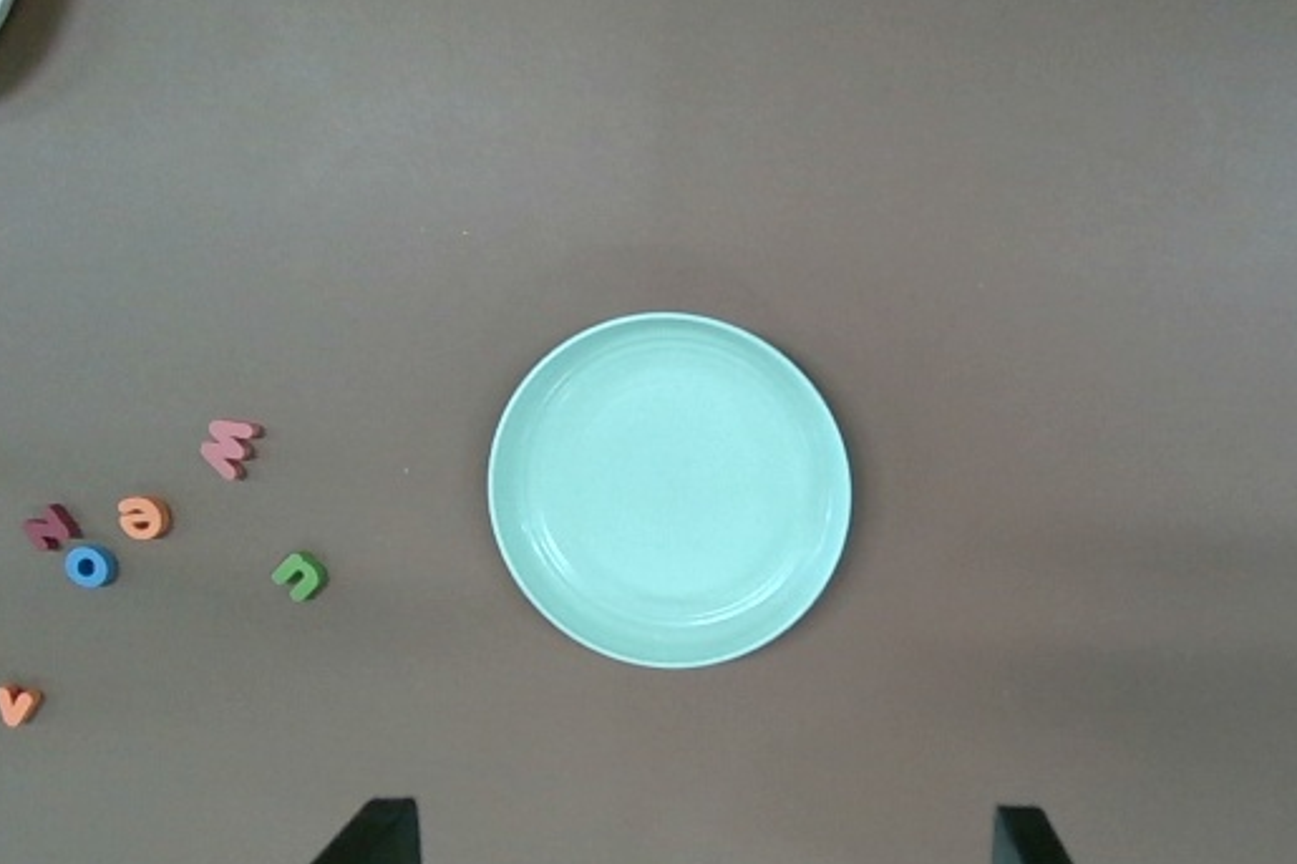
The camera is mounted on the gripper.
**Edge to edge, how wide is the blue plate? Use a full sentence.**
Width-wise, the blue plate comes in at 7.8 inches.

